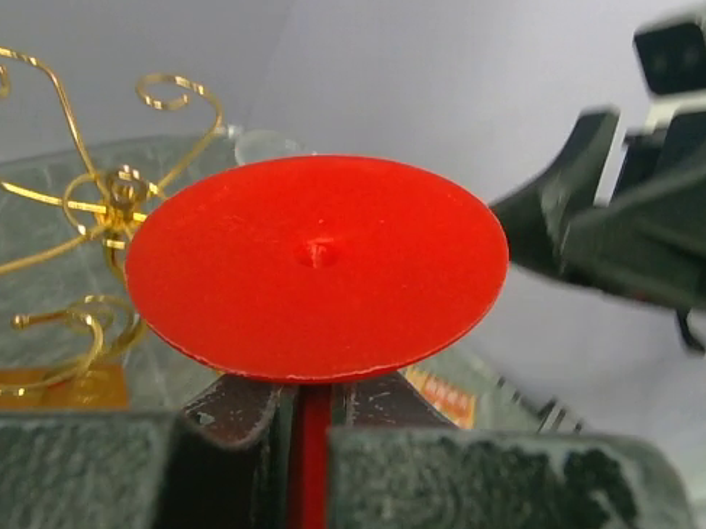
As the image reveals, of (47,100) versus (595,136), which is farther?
(47,100)

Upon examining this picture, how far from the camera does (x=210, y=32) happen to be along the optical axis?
822 millimetres

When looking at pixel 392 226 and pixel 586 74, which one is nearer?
pixel 392 226

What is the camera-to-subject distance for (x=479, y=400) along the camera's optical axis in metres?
0.798

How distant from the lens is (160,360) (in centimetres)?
61.9

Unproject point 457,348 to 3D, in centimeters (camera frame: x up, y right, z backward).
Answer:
(-12.6, 15.7, -86.0)

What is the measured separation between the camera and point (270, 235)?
4.53 inches

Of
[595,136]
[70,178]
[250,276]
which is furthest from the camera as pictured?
[70,178]

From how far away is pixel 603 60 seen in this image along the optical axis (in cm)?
67.6

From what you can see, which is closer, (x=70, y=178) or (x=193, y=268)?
(x=193, y=268)

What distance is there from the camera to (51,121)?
2.407ft

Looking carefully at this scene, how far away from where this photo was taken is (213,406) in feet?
0.267

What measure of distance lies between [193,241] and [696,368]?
2.583ft

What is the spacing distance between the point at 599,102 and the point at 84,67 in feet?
2.134

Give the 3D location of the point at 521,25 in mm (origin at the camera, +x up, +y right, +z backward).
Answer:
(307, 216, -716)

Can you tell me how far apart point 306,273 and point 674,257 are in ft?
0.618

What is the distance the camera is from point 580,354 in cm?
81.1

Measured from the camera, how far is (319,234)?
115mm

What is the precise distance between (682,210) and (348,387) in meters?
0.200

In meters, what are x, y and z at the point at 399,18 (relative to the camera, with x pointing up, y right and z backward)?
(0.356, 0.067, -0.806)

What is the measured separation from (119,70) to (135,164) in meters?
0.140

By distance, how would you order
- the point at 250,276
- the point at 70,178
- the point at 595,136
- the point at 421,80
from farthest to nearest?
the point at 421,80 > the point at 70,178 > the point at 595,136 > the point at 250,276

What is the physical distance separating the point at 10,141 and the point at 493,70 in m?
0.635
